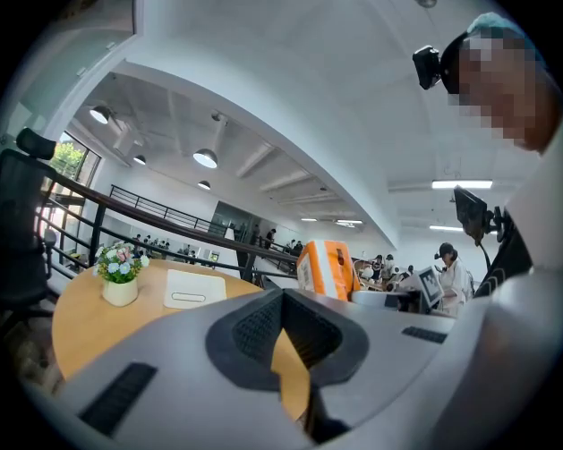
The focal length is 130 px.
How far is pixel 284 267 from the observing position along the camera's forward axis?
4.416 metres

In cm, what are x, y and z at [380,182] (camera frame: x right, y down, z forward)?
(230.4, -97.2, 263.9)

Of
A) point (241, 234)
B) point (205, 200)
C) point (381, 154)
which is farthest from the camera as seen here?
point (241, 234)

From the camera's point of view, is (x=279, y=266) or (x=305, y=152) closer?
(x=305, y=152)

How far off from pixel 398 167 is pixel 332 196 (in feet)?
7.806

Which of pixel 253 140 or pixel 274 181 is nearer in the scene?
pixel 253 140

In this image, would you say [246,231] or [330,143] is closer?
[330,143]

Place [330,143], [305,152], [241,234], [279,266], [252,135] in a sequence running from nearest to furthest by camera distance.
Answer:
1. [305,152]
2. [330,143]
3. [252,135]
4. [279,266]
5. [241,234]

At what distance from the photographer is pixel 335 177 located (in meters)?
1.539

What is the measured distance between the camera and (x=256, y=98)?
3.092 ft

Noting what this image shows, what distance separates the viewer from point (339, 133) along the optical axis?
168.6cm

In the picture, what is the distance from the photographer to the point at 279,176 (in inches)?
192.08

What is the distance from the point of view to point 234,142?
3444 mm

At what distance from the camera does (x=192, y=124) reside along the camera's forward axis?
9.059 ft

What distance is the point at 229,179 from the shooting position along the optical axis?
214.83 inches

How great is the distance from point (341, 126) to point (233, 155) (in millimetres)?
3617

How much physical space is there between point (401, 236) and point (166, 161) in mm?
9520

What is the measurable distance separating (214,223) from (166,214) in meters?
1.974

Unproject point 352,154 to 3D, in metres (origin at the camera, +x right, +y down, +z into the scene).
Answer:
(1.136, -1.135, 1.871)

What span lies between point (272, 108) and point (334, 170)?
98.8cm

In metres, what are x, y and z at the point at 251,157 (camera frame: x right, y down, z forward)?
(-0.960, -2.215, 4.050)

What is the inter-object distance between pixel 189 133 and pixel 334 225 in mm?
6576

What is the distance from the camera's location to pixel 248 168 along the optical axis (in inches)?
185.36
